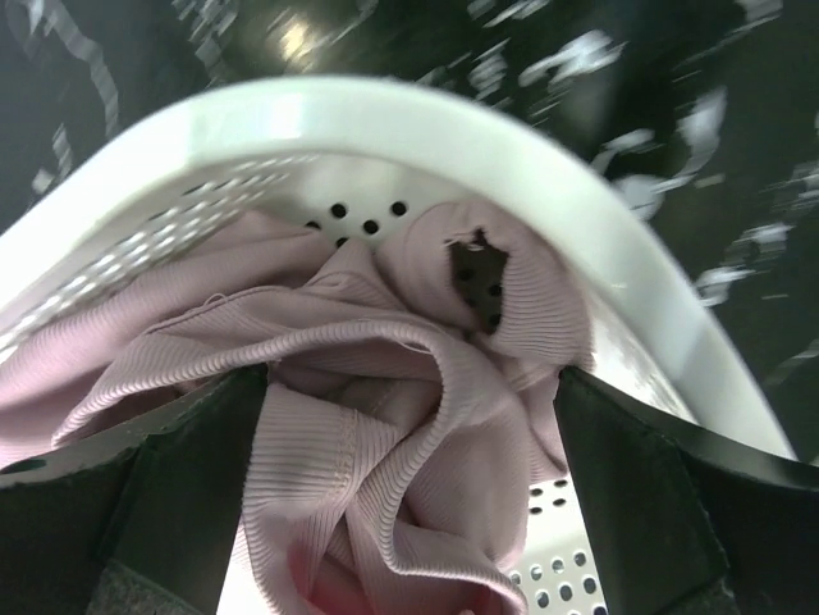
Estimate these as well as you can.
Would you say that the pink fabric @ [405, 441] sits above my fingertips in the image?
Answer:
No.
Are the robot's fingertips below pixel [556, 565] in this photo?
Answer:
No.
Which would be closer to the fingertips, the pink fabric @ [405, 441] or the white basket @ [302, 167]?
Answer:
The pink fabric.
